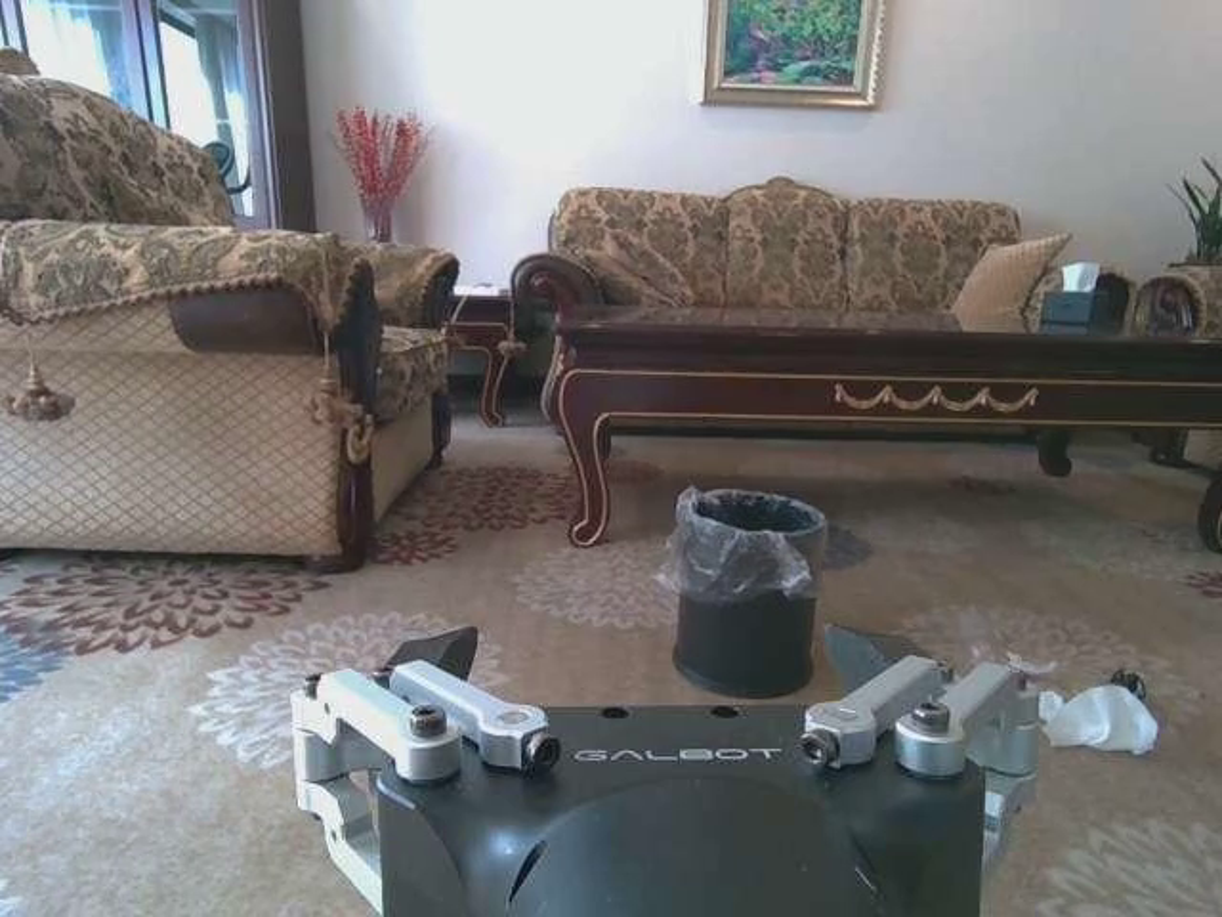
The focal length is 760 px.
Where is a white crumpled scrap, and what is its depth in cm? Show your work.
Location: (1102, 719)
Edge pixels: (1096, 749), (1101, 684)
Apparent span = sqrt((1101 - 1096)^2 + (749 - 684)^2) = 65 px
Actual span: about 9.0 cm
Depth = focal length * actual span / apparent span = 760 * 9.0 / 65 = 105.2 cm
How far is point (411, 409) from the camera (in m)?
1.817
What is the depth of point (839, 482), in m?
2.293
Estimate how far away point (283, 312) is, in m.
1.253
